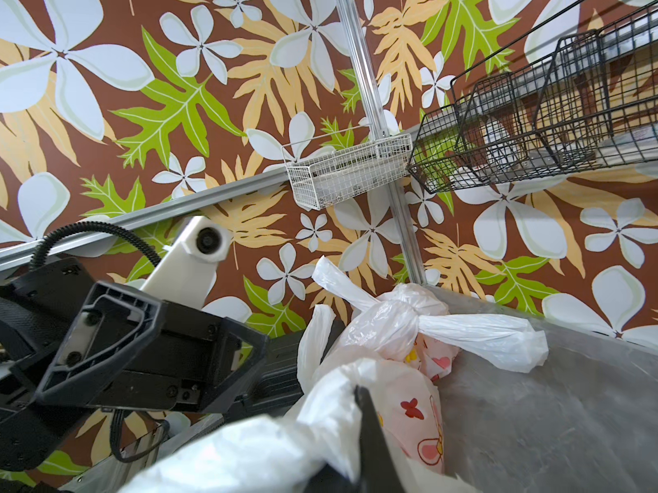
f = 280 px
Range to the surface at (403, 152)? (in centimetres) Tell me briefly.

Seen from the camera, the surface at (403, 152) lies at a depth of 64.5 cm.

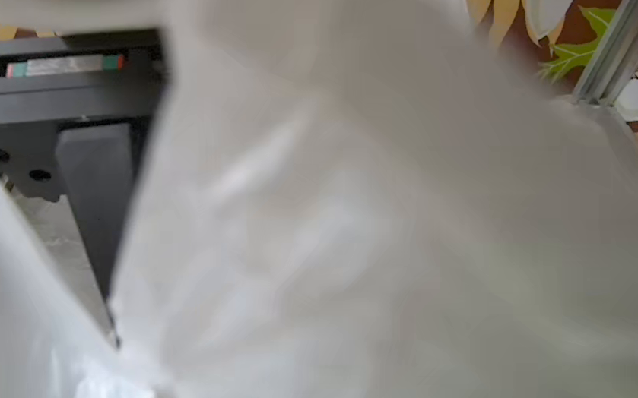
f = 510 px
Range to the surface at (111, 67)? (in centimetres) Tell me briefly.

Seen from the camera, the surface at (111, 67) lies at a depth of 12.1 cm.

